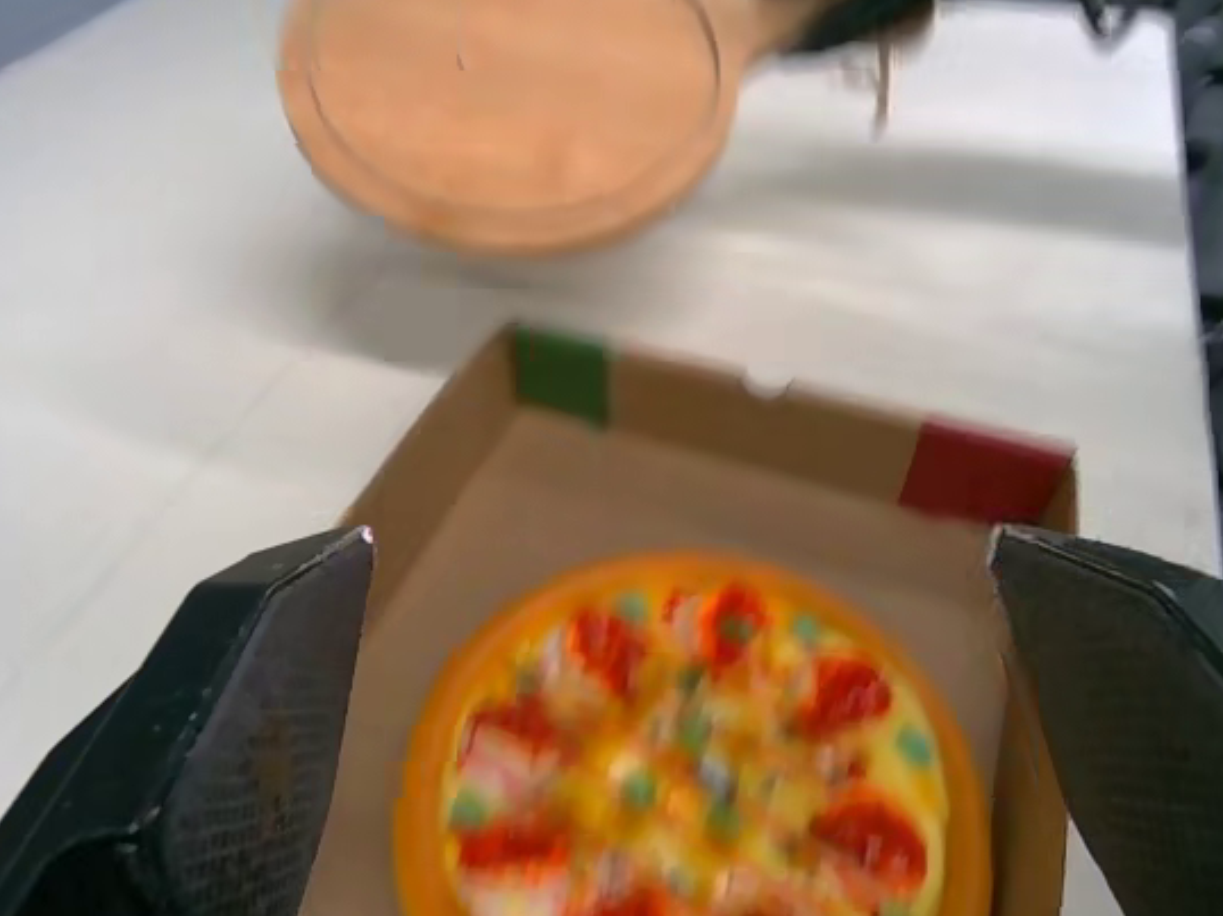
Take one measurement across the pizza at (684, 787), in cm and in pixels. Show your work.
Real size ~ 14.8 cm
Edge pixels: (433, 787), (946, 787)
Size in the image = 946 - 433 = 513 px
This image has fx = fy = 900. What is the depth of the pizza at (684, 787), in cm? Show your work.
Distance = focal length * real size / size in the image = 900 * 14.8 / 513 = 26.0 cm
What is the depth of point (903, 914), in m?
0.236
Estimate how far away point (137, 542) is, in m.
0.352
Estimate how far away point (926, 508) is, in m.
0.339
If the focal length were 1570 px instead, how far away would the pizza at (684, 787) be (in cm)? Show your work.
Distance = focal length * real size / size in the image = 1570 * 14.8 / 513 = 45.3 cm
